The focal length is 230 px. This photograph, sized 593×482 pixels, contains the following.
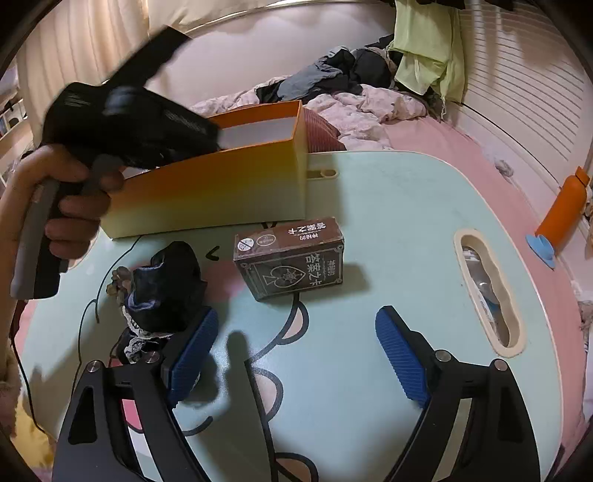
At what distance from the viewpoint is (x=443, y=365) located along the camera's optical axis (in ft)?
0.199

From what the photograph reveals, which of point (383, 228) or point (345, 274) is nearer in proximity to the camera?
point (345, 274)

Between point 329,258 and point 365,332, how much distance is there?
44 millimetres

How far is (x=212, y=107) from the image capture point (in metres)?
0.735

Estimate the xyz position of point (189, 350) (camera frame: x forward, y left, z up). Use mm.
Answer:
(77, 42, -40)

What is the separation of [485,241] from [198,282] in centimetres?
20.9

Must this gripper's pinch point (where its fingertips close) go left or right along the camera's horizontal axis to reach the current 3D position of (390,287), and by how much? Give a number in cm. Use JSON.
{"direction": "right", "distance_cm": 5.6}

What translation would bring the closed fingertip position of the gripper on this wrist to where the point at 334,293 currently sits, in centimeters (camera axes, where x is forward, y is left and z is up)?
(0.2, -2.2, 1.1)

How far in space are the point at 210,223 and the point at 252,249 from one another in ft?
0.297

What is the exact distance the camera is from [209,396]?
0.099m

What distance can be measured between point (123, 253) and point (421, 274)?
26.9 centimetres

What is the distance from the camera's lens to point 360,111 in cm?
68.0

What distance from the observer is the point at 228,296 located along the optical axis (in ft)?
0.463

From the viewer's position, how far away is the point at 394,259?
139 mm

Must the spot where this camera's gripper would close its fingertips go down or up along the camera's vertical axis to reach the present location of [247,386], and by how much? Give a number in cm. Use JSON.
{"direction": "down", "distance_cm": 3.5}

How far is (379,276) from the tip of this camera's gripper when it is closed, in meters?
0.055

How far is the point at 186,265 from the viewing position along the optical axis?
12.4 centimetres

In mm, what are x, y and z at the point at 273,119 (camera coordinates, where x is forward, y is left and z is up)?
(216, 22, 137)

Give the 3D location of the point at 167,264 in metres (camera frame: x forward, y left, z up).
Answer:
(0.111, 0.070, -0.008)

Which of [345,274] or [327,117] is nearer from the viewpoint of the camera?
[345,274]

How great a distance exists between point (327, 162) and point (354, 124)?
13.36 inches

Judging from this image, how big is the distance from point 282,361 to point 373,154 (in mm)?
228

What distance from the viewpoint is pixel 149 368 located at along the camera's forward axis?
0.202ft

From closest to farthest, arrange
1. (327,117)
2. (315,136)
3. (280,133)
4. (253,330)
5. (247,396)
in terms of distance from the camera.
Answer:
(247,396) < (253,330) < (280,133) < (315,136) < (327,117)

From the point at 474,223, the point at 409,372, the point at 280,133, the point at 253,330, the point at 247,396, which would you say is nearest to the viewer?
the point at 409,372

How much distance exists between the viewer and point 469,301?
0.353 feet

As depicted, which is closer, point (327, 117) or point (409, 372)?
point (409, 372)
